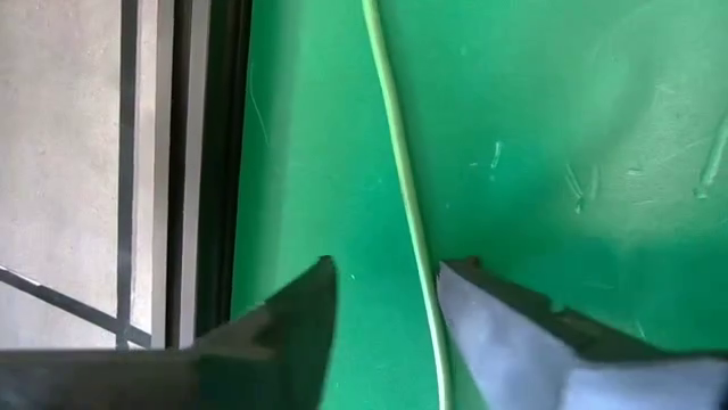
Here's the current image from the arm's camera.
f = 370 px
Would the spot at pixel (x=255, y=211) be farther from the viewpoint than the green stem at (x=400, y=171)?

Yes.

